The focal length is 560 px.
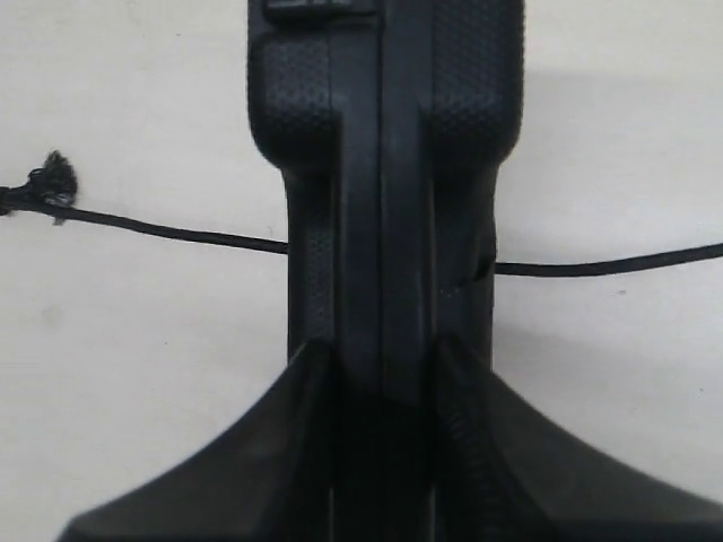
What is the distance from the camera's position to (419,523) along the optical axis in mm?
104

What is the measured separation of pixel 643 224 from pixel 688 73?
0.078 m

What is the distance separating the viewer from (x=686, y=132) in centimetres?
28.4

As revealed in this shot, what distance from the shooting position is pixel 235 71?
349 millimetres

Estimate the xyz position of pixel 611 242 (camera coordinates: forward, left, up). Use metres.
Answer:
(0.292, -0.131, 0.000)

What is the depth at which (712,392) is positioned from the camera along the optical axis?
28.2cm

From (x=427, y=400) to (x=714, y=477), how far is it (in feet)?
0.846

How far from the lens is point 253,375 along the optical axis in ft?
1.130

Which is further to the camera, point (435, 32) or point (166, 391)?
point (166, 391)

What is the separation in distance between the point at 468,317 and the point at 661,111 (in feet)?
0.716

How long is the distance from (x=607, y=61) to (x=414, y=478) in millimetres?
263

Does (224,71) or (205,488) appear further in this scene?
(224,71)

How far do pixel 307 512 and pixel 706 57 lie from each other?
300mm

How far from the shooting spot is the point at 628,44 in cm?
29.1

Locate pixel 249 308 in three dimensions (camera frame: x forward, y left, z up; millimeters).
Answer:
(345, 69, -41)

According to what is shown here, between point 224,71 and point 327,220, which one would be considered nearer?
point 327,220

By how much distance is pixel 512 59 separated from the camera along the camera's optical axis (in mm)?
110

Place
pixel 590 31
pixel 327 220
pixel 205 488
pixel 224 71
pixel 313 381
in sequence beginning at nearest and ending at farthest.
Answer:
pixel 205 488
pixel 313 381
pixel 327 220
pixel 590 31
pixel 224 71

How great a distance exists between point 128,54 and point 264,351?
214mm

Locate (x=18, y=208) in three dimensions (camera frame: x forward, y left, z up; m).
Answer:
(0.388, 0.236, 0.024)

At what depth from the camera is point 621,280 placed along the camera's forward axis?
29.1 cm

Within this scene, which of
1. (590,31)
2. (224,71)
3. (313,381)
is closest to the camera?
(313,381)

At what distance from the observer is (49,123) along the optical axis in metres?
0.385
